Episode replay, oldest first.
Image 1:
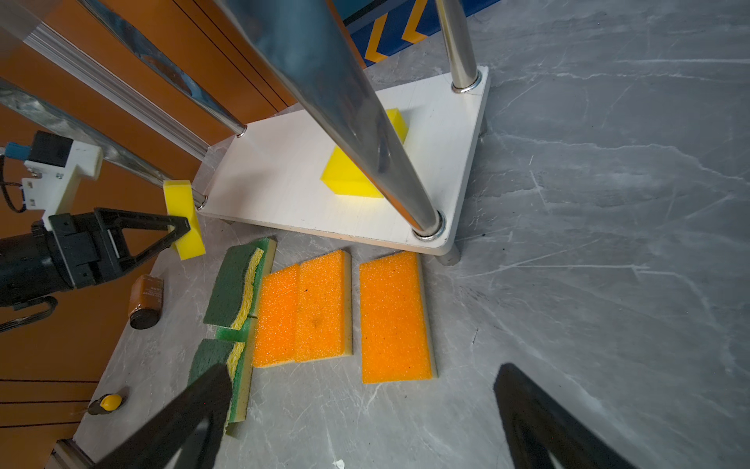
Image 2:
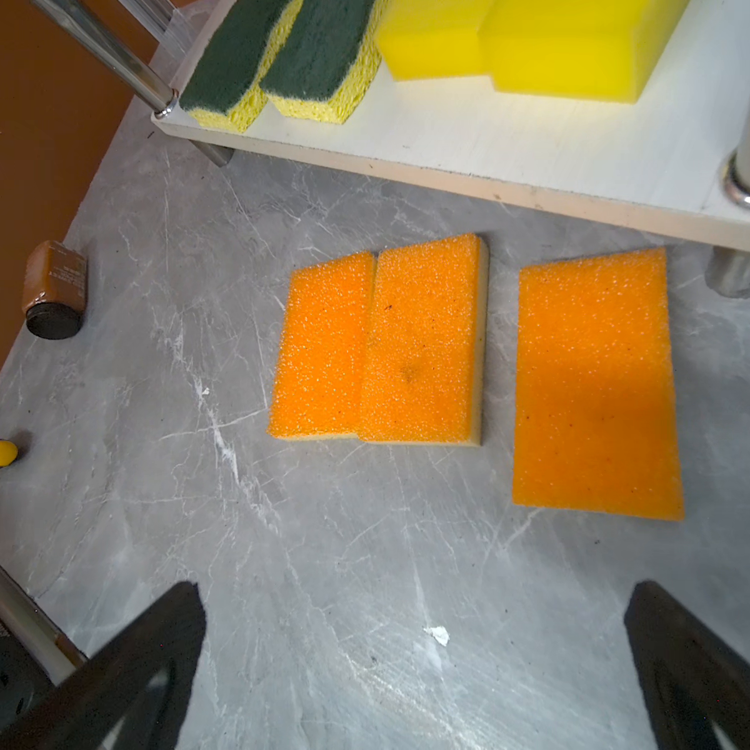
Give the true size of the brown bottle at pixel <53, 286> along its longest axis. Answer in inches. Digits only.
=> 4.4
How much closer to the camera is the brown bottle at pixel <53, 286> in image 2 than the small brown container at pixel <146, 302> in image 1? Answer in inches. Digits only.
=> 3.1
